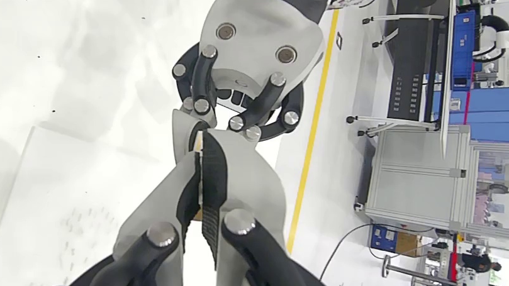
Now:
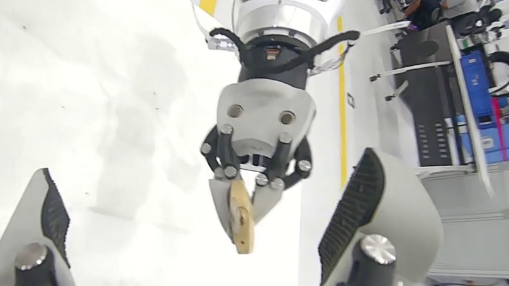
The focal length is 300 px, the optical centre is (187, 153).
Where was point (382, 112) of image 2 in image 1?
[366, 58]
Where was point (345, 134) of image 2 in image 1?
[326, 77]
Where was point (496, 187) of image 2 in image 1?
[451, 147]
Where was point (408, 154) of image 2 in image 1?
[379, 104]
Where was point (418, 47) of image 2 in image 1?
out of view
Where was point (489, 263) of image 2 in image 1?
[425, 212]
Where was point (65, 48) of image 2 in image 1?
out of view
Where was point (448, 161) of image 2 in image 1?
[415, 117]
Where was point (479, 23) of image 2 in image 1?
out of view
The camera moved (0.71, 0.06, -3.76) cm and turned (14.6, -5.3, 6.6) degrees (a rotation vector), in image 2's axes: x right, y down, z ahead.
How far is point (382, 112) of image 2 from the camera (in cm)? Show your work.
Match in image 1: (366, 58)
Lens distortion: small
Without the rotation = (366, 58) rotated by (-14.6, 5.3, -6.6) degrees = (386, 113)
Disparity in x = 386 - 382 = 4 px, too small to triangulate
Depth by eye ~ 299.5 cm
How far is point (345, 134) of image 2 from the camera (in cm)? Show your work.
Match in image 1: (326, 77)
Lens distortion: small
Without the rotation = (326, 77) rotated by (-14.6, 5.3, -6.6) degrees = (350, 136)
Disparity in x = 350 - 345 = 5 px, too small to triangulate
Depth by eye ~ 236.4 cm
